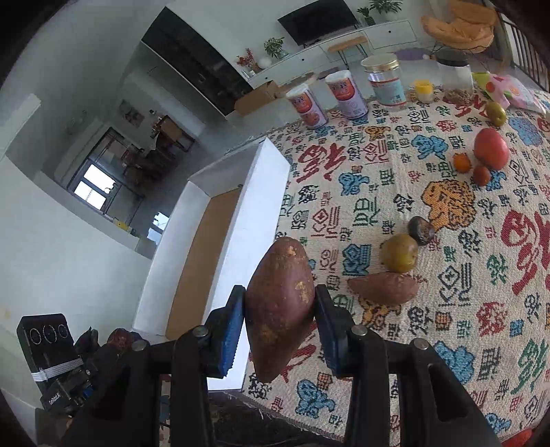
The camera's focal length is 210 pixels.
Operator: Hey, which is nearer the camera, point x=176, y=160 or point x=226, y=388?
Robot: Point x=226, y=388
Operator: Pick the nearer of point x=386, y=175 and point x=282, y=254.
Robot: Point x=282, y=254
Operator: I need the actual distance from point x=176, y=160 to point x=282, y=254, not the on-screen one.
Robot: Around 454.1 cm
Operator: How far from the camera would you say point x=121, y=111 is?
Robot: Around 319.7 cm
